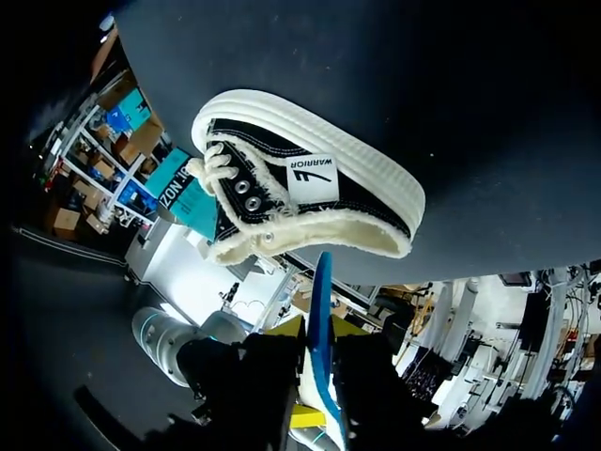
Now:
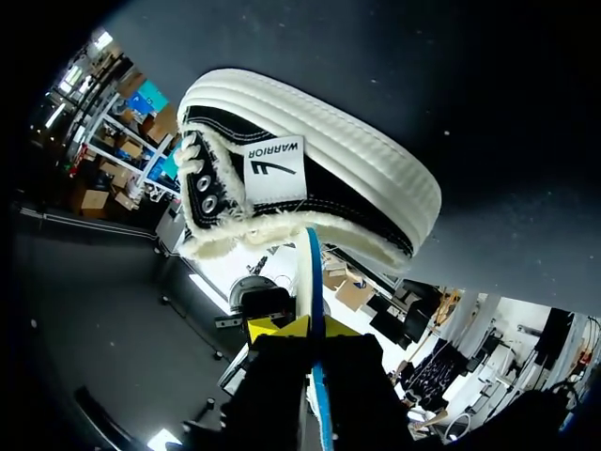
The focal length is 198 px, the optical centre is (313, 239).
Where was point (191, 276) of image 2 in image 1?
[162, 305]
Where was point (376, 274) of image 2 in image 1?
[349, 292]
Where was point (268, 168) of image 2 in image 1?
[309, 176]
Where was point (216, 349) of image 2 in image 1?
hidden
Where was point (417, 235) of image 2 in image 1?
[413, 225]
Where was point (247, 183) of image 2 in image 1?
[290, 187]
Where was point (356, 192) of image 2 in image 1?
[374, 196]
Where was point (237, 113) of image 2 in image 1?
[270, 129]
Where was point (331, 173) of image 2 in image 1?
[356, 182]
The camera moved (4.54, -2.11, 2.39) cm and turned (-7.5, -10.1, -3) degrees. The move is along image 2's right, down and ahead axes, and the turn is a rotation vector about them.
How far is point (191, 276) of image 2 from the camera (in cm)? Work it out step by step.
In image 1: (162, 305)
Lens distortion: too large to triangulate
Estimated depth ≈ 287.1 cm
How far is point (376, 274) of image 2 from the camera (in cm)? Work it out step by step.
In image 1: (349, 292)
Lens distortion: small
With the camera's turn undone = (349, 292) rotated by (7.5, 10.1, 3) degrees = (383, 270)
Parallax in x = 383 − 376 = 7 px, too small to triangulate
Estimated depth ≈ 127.9 cm
